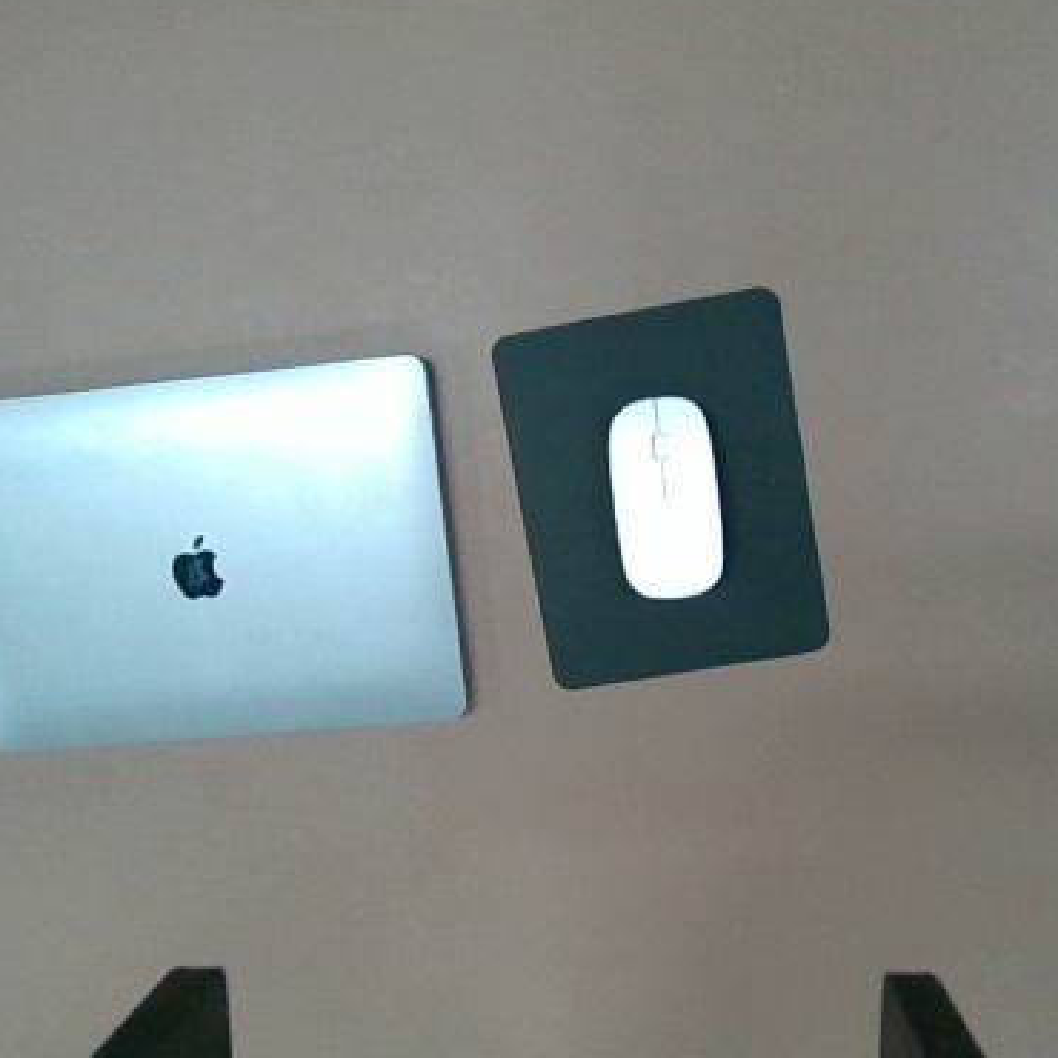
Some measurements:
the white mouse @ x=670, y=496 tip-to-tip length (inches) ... 4.5
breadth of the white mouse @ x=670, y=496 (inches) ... 2.4
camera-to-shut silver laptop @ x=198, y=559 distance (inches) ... 25.7
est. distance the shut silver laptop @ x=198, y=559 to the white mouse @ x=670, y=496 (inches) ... 11.0
